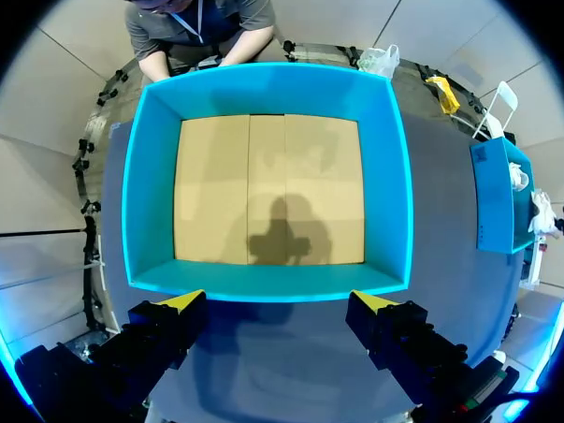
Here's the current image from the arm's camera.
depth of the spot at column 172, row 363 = 2.1 inches
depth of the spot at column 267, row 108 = 12.7 inches
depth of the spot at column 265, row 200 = 13.4 inches
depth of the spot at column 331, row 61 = 47.1 inches
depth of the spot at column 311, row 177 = 13.5 inches
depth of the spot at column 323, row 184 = 13.5 inches
